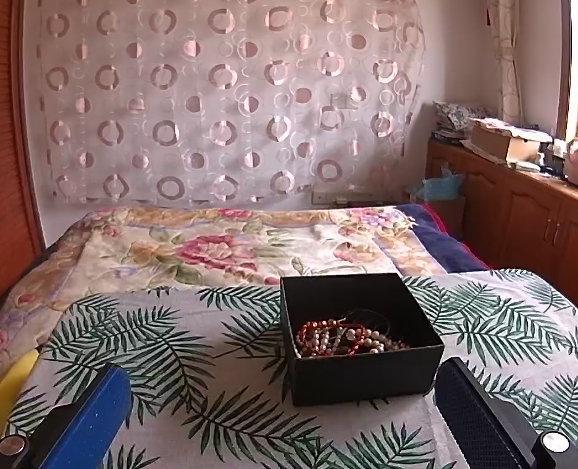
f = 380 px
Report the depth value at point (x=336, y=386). 29.5 centimeters
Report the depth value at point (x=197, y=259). 117.3 centimeters
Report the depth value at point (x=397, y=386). 30.5 centimeters
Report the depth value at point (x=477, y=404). 8.2 centimeters
